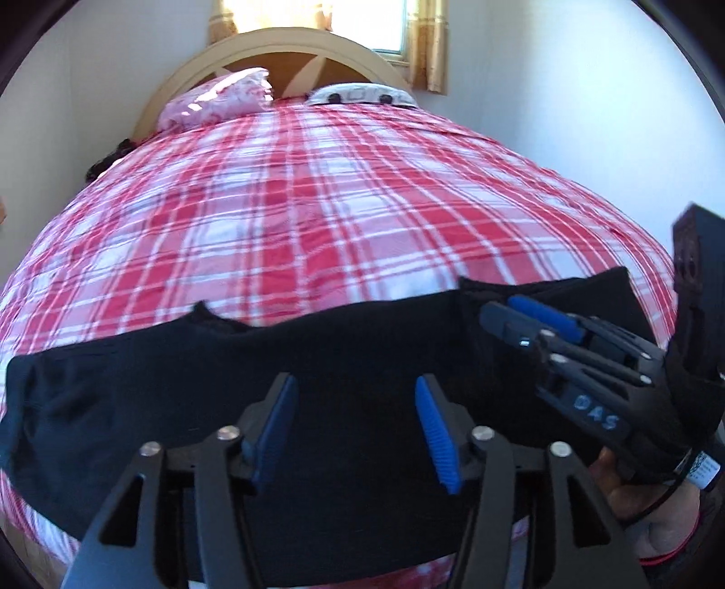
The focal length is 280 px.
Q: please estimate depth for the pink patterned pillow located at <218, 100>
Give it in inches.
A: 33.9 inches
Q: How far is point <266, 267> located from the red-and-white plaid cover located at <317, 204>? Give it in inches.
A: 4.5 inches
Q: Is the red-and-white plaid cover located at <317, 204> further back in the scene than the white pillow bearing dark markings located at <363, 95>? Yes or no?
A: No
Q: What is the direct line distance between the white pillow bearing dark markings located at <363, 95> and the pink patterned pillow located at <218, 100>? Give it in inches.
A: 28.7 inches
